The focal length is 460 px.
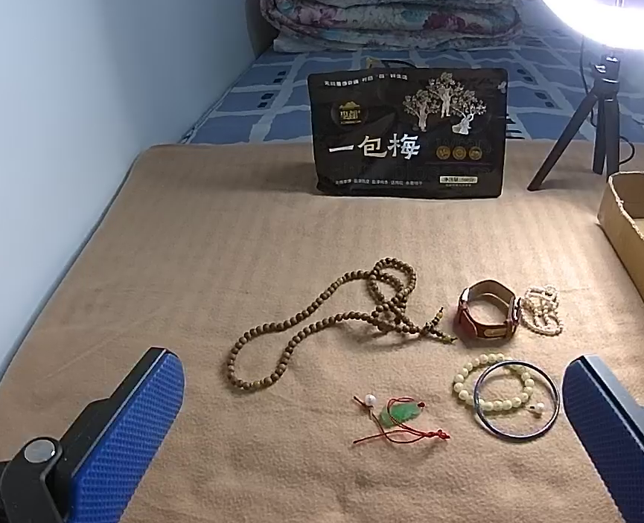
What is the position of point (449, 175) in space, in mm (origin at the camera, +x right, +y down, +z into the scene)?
(155, -105, 537)

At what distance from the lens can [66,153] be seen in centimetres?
49.9

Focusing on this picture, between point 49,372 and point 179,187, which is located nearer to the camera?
point 49,372

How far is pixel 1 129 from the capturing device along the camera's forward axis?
383mm

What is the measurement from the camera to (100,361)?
39.0 centimetres

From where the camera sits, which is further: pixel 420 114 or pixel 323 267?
pixel 420 114

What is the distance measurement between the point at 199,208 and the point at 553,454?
482 millimetres

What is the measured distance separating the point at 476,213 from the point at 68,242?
0.51 m

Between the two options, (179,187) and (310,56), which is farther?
(310,56)

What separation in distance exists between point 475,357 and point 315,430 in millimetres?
147

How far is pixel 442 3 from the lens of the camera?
1045mm

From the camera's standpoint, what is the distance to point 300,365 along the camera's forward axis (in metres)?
0.38

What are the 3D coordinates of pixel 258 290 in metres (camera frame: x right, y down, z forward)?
(-0.063, 0.029, 0.453)

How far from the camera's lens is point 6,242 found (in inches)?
16.04

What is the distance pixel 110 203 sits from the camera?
603 mm

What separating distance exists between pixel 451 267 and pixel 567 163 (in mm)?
307

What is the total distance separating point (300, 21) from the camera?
1096mm
